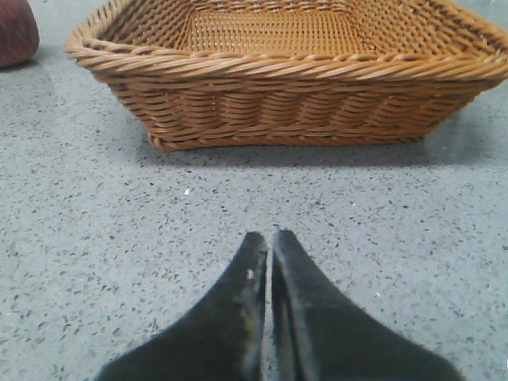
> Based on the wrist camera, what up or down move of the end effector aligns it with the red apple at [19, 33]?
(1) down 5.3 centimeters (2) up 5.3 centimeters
2
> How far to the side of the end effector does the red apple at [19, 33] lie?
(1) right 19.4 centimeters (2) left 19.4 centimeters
2
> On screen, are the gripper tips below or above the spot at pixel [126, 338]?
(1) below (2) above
2
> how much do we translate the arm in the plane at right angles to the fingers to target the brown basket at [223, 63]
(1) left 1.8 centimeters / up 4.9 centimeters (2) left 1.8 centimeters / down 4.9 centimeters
1
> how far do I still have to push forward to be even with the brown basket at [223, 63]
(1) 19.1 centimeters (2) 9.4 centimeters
2
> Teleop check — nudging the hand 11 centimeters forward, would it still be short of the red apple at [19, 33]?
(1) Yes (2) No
1
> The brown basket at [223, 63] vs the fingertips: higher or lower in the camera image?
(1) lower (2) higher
2
